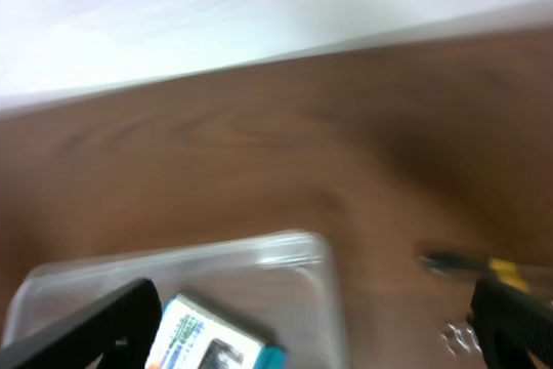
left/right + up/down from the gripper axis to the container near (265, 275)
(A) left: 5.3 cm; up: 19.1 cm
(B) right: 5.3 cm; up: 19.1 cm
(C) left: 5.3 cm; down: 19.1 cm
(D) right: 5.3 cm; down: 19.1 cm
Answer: C
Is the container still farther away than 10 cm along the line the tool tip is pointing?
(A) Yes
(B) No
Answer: A
